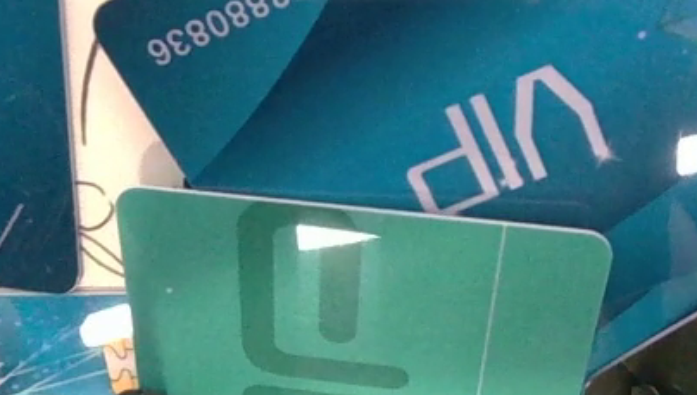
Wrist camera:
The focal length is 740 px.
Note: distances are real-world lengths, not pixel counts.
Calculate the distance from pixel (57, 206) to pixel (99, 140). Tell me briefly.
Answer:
roughly 10 millimetres
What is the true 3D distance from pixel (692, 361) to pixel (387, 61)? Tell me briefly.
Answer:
About 52 millimetres apart.
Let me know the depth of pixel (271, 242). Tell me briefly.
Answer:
About 83 millimetres.
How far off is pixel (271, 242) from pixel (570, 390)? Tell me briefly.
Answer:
Around 40 millimetres.
